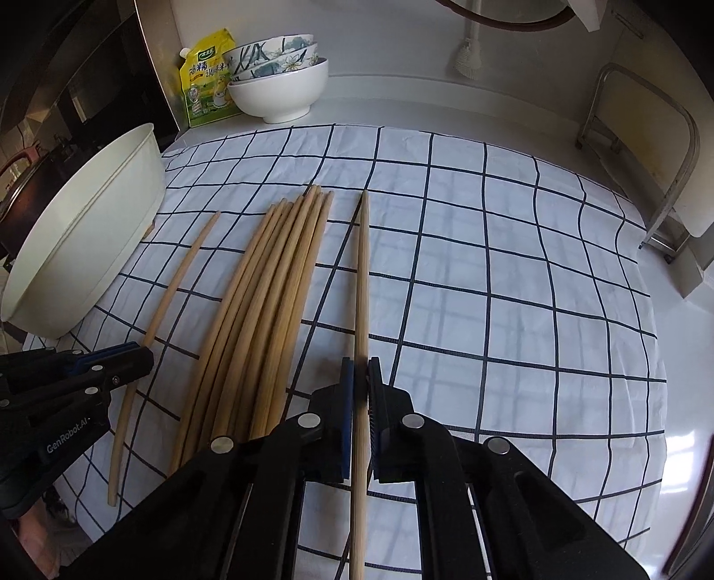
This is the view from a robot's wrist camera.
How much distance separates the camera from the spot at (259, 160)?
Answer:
23.1 cm
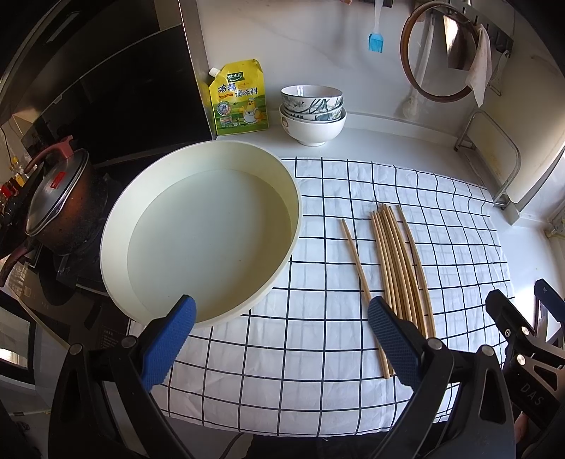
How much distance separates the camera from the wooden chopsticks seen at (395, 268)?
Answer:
27.4 cm
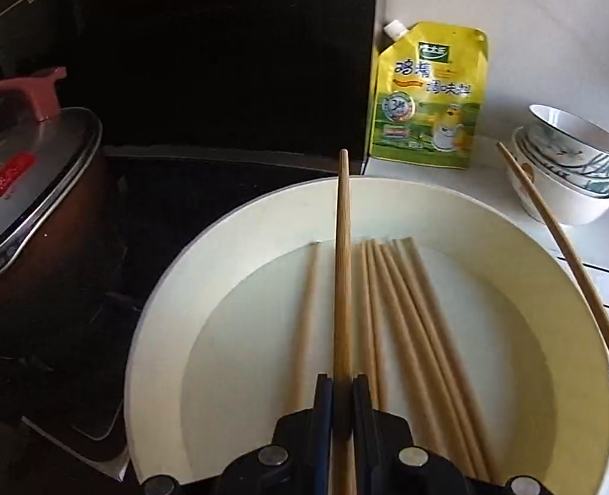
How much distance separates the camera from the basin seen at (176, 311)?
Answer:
22.1 cm
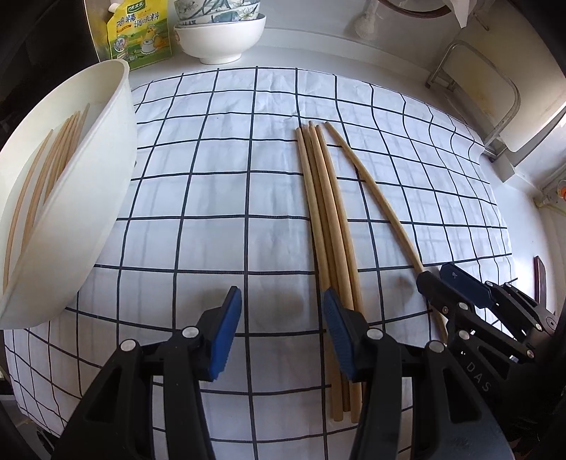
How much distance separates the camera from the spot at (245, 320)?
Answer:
12.3 cm
